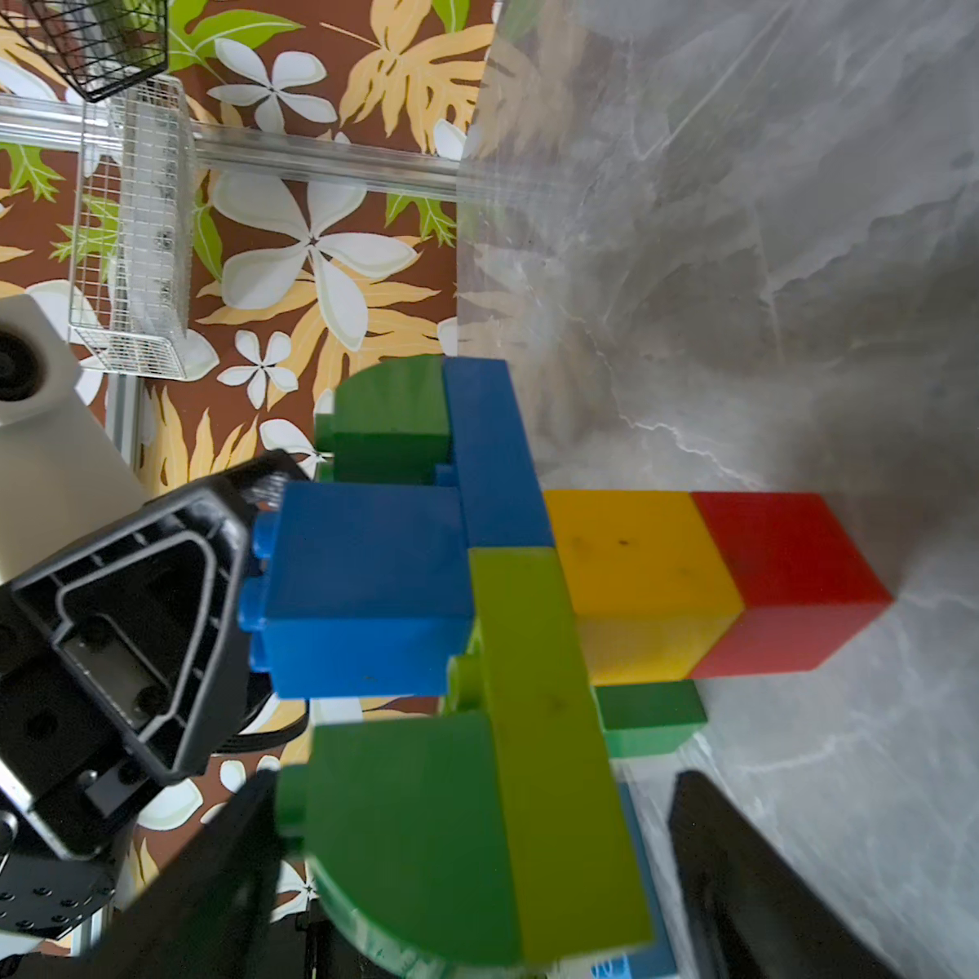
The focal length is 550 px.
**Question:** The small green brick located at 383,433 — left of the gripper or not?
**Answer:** Yes.

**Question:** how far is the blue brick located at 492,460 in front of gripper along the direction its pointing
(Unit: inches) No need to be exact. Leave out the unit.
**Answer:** 2

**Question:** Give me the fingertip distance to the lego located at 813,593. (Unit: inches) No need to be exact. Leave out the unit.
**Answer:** 3

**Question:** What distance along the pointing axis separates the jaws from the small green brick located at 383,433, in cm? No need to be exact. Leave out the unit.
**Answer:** 6

